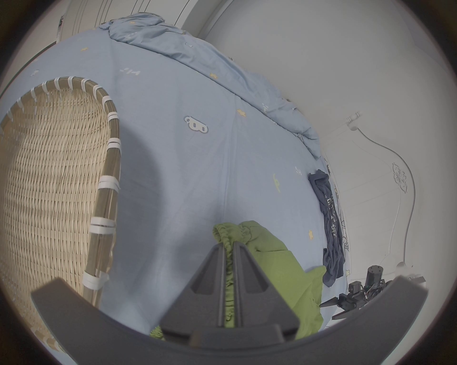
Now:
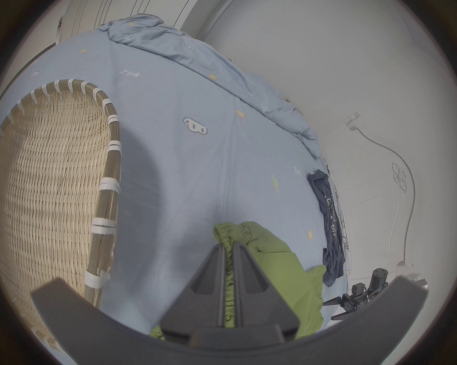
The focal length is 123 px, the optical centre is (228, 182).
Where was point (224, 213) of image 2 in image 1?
[224, 212]
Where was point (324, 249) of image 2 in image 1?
[324, 250]
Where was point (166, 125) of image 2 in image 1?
[167, 123]
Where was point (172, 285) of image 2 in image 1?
[172, 285]
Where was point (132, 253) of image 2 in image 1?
[131, 253]
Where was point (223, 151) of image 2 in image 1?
[223, 150]
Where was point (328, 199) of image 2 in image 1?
[329, 199]
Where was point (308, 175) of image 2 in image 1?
[309, 175]
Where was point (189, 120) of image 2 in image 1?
[189, 118]
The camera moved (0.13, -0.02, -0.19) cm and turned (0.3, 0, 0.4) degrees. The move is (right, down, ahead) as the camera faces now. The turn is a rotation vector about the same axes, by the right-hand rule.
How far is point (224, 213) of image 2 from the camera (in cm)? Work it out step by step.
In image 1: (224, 212)
Lens distortion: small
With the camera's turn undone = (224, 212) rotated by (-0.3, 0, -0.4) degrees = (224, 213)
Disparity in x = 224 - 224 = 0 px, too small to triangulate
Depth by eye ~ 19.1 cm
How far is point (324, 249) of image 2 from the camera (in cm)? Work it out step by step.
In image 1: (324, 250)
Lens distortion: too large to triangulate
Depth by eye ~ 36.2 cm
